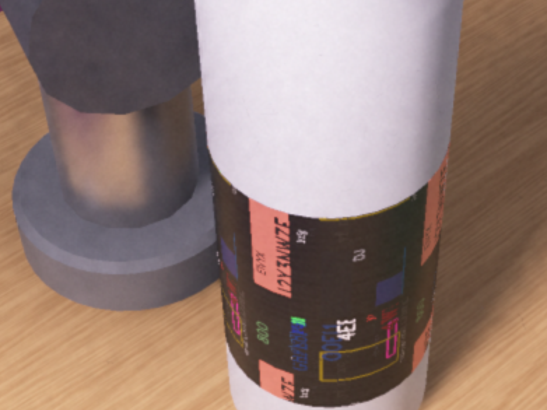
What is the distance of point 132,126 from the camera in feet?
1.82

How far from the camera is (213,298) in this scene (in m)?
0.62

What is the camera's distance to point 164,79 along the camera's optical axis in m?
0.52

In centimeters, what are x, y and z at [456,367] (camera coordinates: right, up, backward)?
(8.2, -7.3, -58.6)

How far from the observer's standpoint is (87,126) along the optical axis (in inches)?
21.79

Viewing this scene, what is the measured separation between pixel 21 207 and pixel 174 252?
0.255 ft

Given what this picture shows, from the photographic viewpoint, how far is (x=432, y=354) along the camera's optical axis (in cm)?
59.1

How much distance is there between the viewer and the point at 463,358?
0.59 m

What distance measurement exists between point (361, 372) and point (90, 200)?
15.7 centimetres

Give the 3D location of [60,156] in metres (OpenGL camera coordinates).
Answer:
(-0.095, 0.022, -0.584)

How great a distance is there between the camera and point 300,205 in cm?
43.9

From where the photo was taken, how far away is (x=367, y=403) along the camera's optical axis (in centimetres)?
52.9

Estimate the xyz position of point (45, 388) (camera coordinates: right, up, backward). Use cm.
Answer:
(-10.1, -8.1, -58.6)

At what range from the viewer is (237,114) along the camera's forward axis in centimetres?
42.2
